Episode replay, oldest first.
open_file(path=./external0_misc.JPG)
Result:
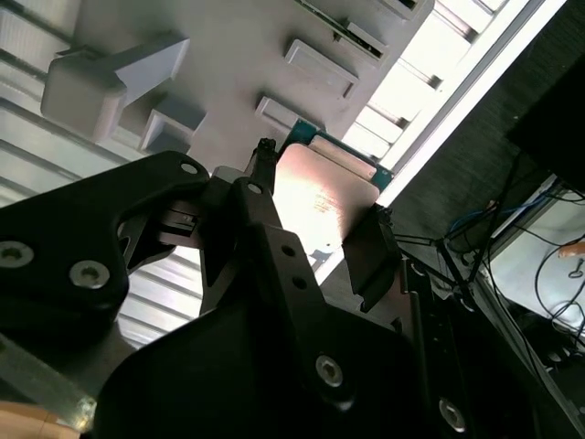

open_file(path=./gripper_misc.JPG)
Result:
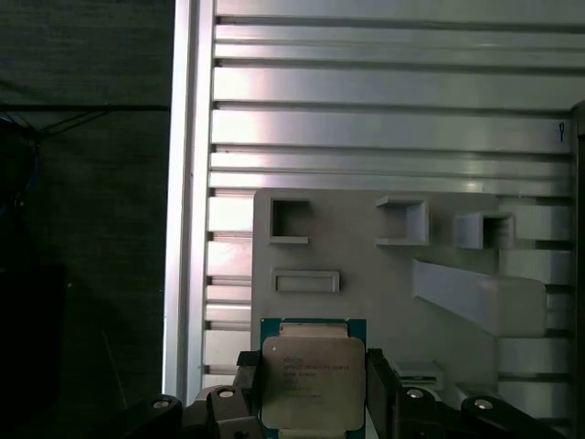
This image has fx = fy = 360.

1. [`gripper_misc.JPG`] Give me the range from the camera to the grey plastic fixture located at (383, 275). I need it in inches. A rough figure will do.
About 13 in.
